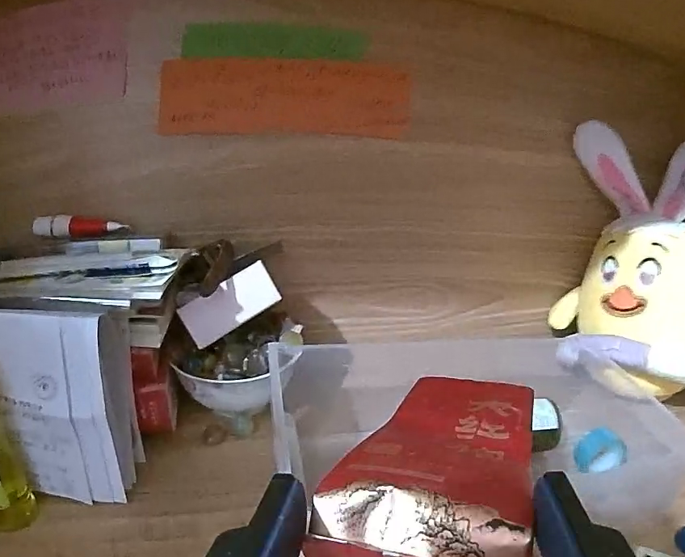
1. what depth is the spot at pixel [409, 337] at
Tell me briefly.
Maybe 485 mm.
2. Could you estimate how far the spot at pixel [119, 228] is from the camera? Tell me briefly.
Maybe 368 mm.
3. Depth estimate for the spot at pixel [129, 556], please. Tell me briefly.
About 243 mm.
